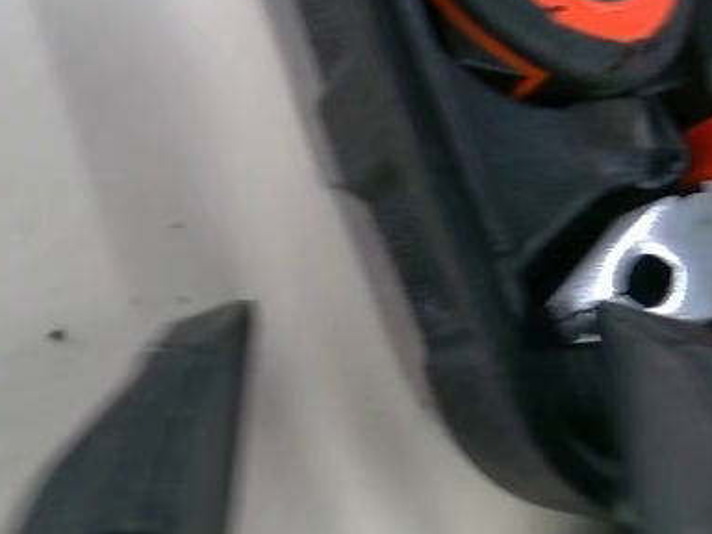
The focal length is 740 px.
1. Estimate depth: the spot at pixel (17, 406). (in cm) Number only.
9.4
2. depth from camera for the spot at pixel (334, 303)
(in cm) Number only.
11.9
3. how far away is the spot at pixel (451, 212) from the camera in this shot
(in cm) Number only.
10.3
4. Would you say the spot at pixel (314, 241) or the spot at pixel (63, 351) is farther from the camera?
spot at pixel (314, 241)
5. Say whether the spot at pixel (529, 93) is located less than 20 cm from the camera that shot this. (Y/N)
Y
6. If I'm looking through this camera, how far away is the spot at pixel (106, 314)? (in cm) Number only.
10.3
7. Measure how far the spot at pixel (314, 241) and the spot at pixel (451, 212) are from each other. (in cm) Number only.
2.6
